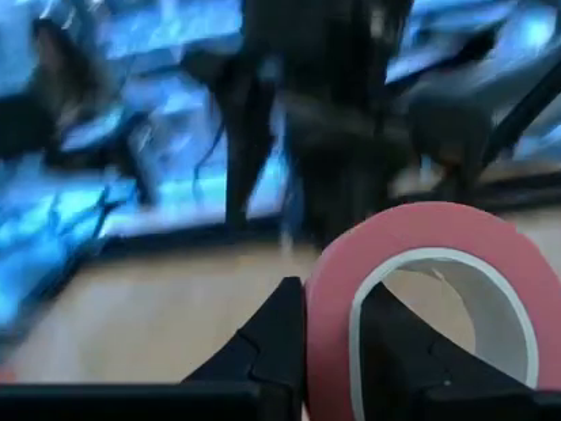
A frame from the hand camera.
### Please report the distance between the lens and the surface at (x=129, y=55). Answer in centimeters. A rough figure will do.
Close to 301 centimeters.

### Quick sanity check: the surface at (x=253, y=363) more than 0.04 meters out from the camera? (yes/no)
Yes

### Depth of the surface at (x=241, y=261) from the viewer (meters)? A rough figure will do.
Maybe 0.58 meters.

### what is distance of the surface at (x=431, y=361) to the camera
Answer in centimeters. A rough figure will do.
The camera is 6 centimeters from the surface at (x=431, y=361).

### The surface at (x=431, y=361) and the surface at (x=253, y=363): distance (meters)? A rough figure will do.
Estimated: 0.03 meters.

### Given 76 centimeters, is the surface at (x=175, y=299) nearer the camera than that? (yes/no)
Yes

